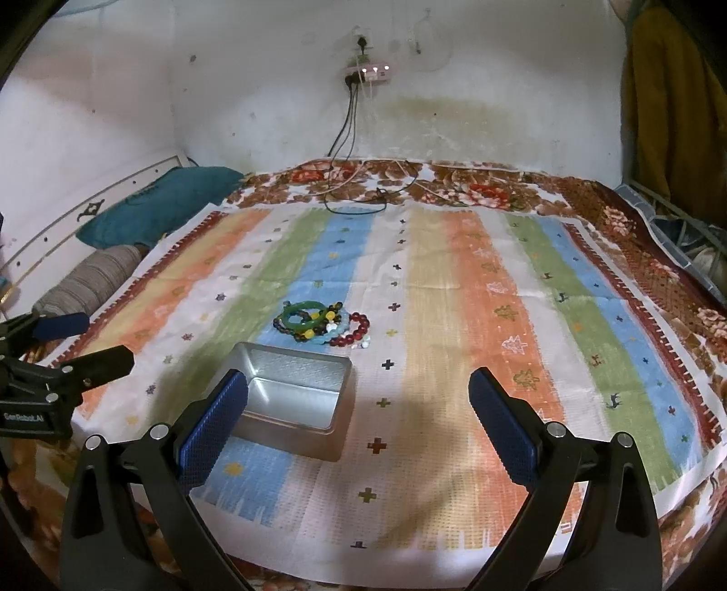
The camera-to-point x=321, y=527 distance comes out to 7.2 in.
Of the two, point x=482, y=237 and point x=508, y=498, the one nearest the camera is point x=508, y=498.
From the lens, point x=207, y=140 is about 40.8 in away.
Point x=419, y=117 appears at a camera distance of 34.8 in.
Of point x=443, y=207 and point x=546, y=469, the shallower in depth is point x=546, y=469.
